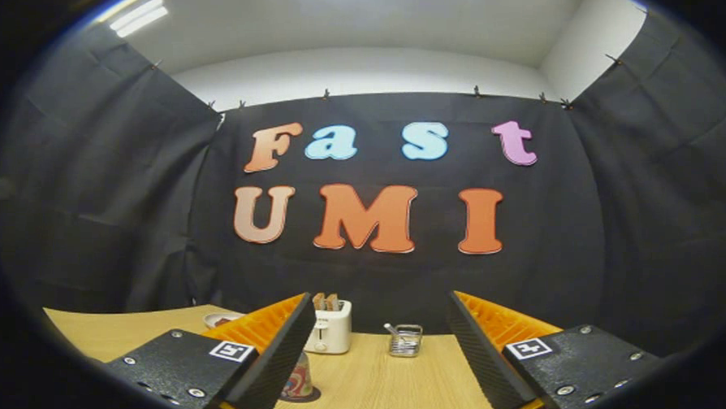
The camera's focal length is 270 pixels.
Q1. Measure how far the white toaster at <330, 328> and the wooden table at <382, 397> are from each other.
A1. Approximately 28.0 cm.

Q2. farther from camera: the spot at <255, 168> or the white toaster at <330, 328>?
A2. The spot at <255, 168> is further away.

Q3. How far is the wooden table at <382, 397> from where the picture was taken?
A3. About 41.3 cm.

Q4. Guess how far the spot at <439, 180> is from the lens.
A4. I'd estimate 101.4 cm.

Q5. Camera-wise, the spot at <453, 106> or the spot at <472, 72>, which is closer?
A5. It looks like the spot at <453, 106> is nearer.

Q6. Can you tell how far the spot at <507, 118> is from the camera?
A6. 104.1 cm.

